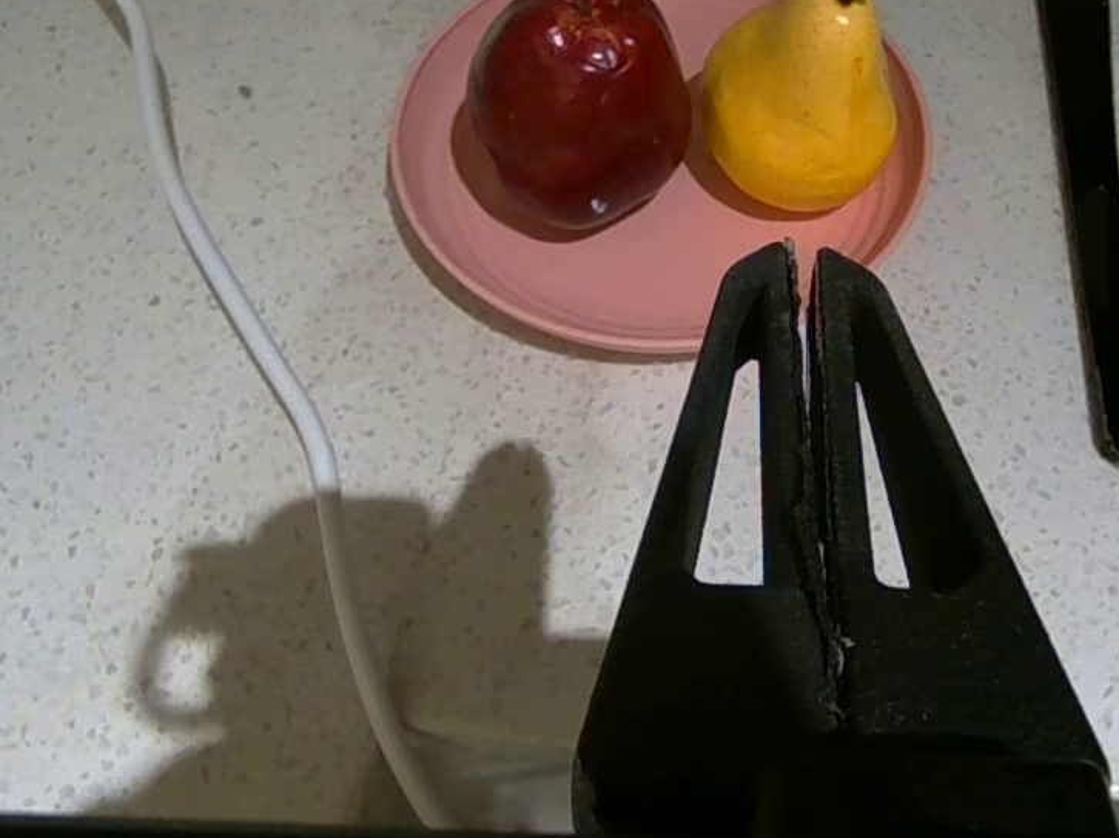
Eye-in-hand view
Query: Is the yellow pear at pixel <800, 91> too wide for a parallel gripper with a 0.04 m stroke? (yes/no)
Result: yes
Query: in this photo, which way does the yellow pear at pixel <800, 91> have to slide to end up at the red apple at pixel <580, 91>: right or left?
Result: left
Query: Locate the yellow pear at pixel <800, 91> first; is the black strip at pixel <1068, 68> on its left or right side in the image?
Result: right
